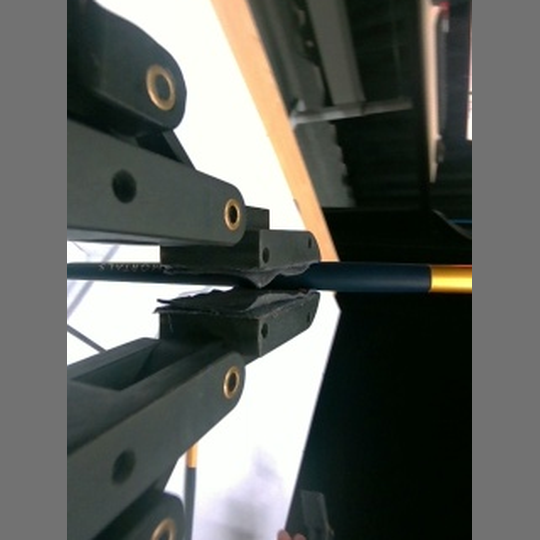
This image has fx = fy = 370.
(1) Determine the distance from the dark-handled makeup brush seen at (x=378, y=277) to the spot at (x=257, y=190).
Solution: I get 32.2 cm.
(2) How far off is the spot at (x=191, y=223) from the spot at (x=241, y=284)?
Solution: 4.1 cm
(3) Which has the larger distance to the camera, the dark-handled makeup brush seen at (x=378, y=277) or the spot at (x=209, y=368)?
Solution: The dark-handled makeup brush seen at (x=378, y=277), it's more distant.
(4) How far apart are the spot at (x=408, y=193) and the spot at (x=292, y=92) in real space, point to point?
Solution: It's about 113.0 cm.
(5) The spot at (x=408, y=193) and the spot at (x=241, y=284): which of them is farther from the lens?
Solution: It's the spot at (x=408, y=193).
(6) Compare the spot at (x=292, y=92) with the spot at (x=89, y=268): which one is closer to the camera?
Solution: It's the spot at (x=89, y=268).
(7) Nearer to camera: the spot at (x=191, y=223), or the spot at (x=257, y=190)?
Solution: The closer one is the spot at (x=191, y=223).
